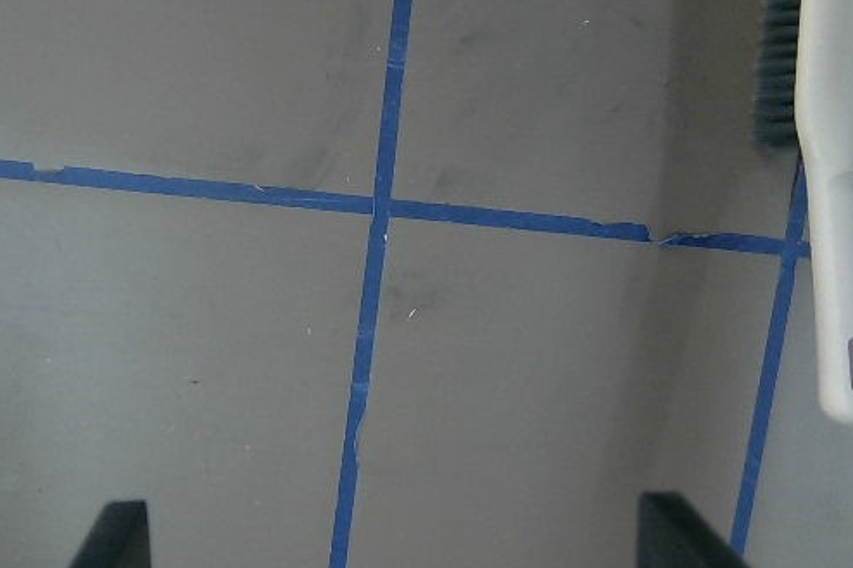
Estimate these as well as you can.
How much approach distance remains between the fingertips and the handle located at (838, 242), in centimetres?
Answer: About 23.5 centimetres.
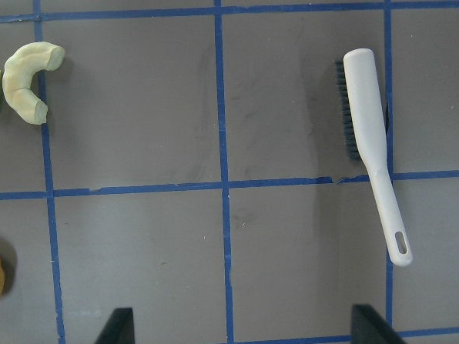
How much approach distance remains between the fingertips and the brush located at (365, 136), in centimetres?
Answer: About 30.7 centimetres.
